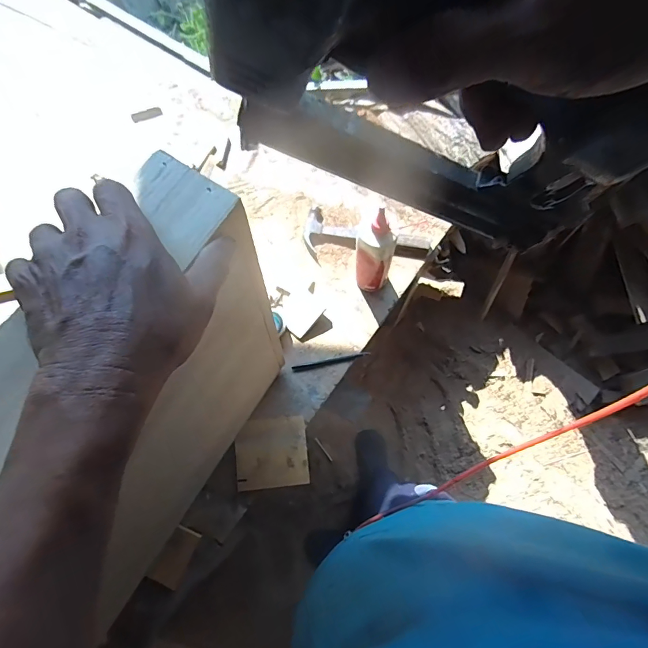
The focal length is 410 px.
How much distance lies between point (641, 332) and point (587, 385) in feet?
0.742

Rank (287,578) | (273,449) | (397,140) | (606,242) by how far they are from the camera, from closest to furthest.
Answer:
(397,140), (273,449), (287,578), (606,242)

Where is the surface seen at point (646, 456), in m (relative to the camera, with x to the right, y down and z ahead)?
(1.149, 0.477, 1.404)

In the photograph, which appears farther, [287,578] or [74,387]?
[287,578]

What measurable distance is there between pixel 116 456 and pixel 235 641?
1.105m

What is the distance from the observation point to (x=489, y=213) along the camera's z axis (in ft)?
0.863

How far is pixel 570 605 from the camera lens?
0.695 ft

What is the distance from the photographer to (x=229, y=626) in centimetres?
100.2

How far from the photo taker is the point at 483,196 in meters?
0.253

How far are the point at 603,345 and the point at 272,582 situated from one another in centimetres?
126.5

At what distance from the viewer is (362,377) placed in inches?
50.64

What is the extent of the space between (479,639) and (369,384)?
107.6 centimetres

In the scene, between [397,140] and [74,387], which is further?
[397,140]

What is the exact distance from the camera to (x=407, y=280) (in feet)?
2.753

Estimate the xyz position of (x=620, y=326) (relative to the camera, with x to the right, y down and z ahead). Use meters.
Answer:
(0.946, 0.014, 1.301)

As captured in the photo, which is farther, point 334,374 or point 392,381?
point 392,381

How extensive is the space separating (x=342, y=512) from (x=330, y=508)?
0.039 meters

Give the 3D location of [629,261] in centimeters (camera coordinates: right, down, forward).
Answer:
(90.4, -17.9, 122.4)

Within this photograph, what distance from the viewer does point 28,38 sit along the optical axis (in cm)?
111.3

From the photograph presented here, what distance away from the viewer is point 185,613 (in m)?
0.978

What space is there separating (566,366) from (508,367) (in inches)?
7.96

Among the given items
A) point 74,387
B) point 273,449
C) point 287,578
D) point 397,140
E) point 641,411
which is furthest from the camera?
point 641,411

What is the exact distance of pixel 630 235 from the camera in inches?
46.97
